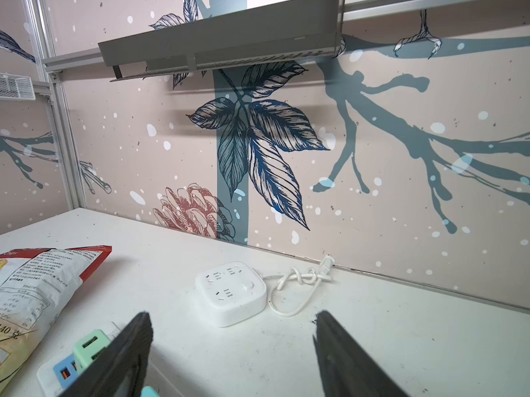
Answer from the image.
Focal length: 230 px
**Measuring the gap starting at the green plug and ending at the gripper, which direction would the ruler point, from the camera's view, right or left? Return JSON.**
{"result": "right"}

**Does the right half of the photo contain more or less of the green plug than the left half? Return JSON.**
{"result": "less"}

